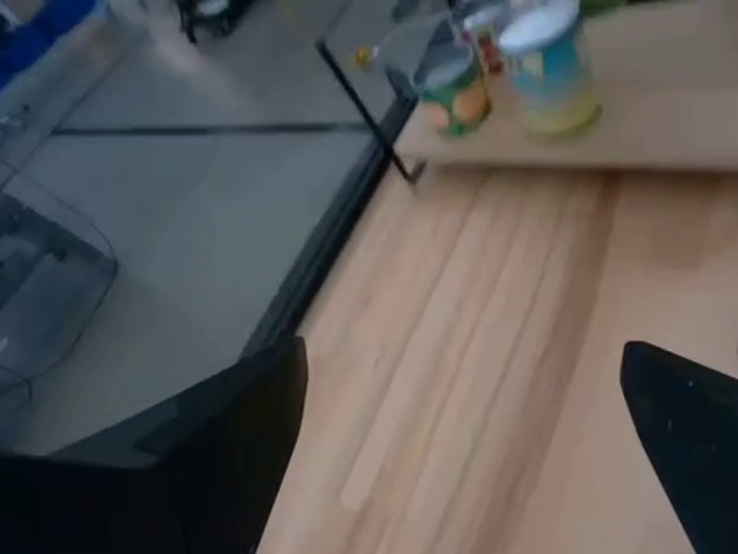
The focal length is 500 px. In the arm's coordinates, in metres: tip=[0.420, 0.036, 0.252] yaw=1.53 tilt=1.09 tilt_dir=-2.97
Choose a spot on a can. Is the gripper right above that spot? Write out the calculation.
Can: pixel (541, 39)
Spot straight below the gripper: below the image
Gap right in the image ≈ 0.040 m
Gap up in the image ≈ 0.301 m
Image right, in the arm's axes = (cos(yaw), sin(yaw)) = (cos(1.53), sin(1.53)) = (0.041, 0.999)
Image up, in the arm's axes = (-sin(yaw), cos(yaw)) = (-0.999, 0.041)
Move = gap right * image right + gap up * image up = 0.040 * (0.041, 0.999) + 0.301 * (-0.999, 0.041) = (-0.299, 0.052) m
Target = tip + move = (0.420, 0.036) + (-0.299, 0.052) = (0.121, 0.088) m
Length of the move = sqrt((-0.299)^2 + 0.052^2) = 0.303 m
Lined up (within 0.02 m)? 0.303 >= 0.02, so no
